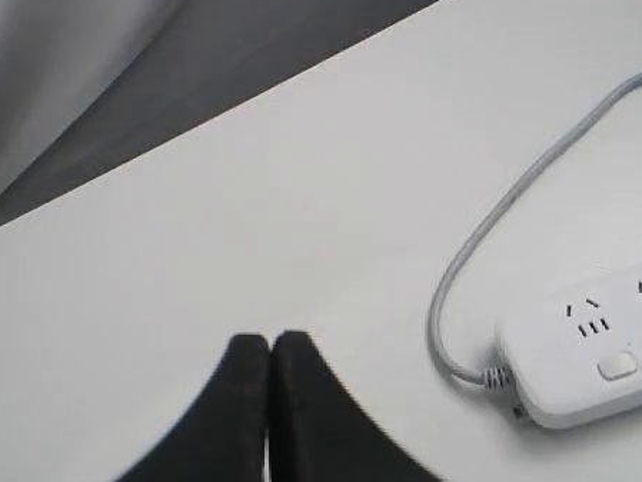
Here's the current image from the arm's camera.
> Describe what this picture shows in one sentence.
A white power strip with a grey cable lies on a white surface at the right, with dark gripper fingers at the bottom and a grey background at the upper left.
> Who is nearer to the camera, point 188,205 or the strip at 618,356? Tell me briefly.
The strip at 618,356 is closer.
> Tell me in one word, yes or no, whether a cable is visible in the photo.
Yes
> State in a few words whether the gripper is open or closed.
Closed or nearly closed
